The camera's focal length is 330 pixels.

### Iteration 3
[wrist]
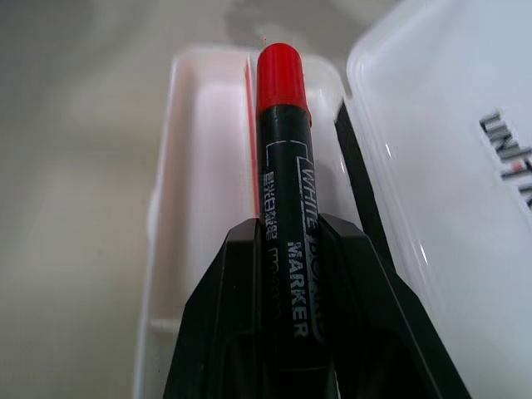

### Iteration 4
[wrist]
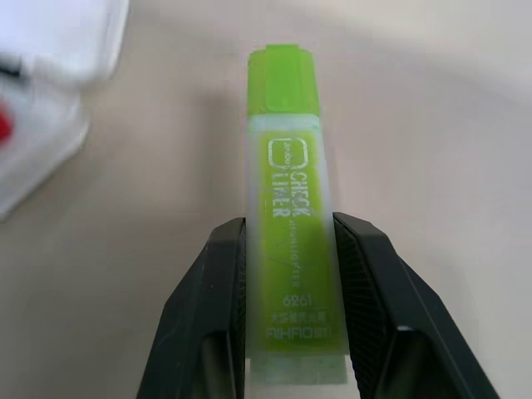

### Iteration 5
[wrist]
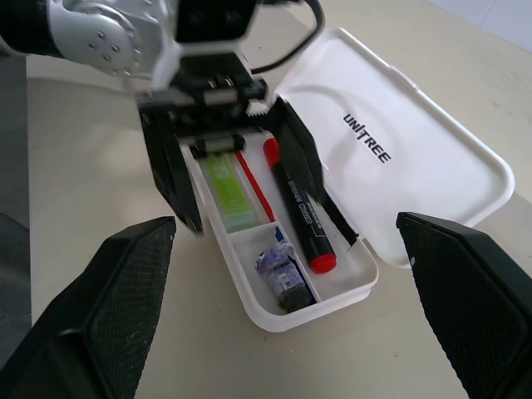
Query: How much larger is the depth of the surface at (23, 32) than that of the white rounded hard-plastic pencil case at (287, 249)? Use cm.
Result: 3.5 centimetres.
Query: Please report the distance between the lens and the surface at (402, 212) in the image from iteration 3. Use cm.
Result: 12.8 centimetres.
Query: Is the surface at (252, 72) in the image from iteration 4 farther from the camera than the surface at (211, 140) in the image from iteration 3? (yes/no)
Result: No.
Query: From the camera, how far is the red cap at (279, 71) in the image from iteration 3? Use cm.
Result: 11.6 centimetres.
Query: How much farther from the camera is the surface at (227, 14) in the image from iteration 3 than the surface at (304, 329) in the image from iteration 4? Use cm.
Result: 13.1 centimetres.
